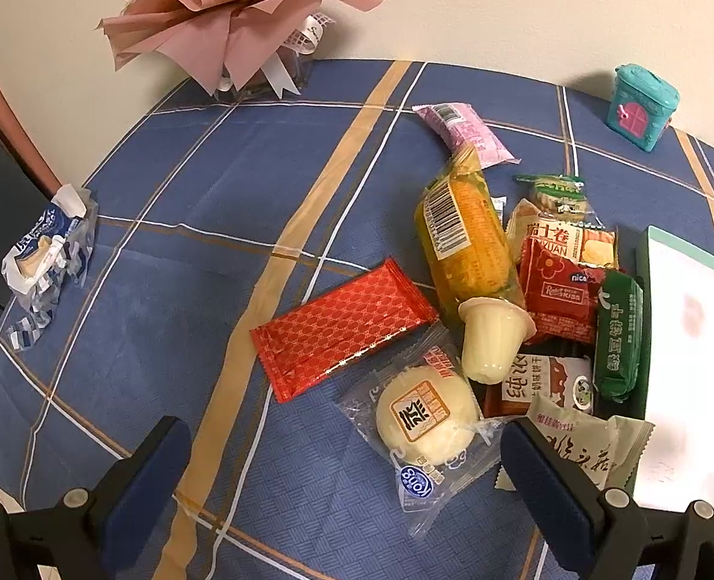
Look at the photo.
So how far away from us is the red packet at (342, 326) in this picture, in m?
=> About 0.249 meters
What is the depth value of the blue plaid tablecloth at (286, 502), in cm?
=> About 19.8 centimeters
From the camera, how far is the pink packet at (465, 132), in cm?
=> About 30.6 centimeters
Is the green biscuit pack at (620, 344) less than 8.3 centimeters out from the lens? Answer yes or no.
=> No
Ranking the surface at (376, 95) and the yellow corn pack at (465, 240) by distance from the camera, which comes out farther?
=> The surface at (376, 95)
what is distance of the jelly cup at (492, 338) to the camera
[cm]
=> About 18.6 centimeters
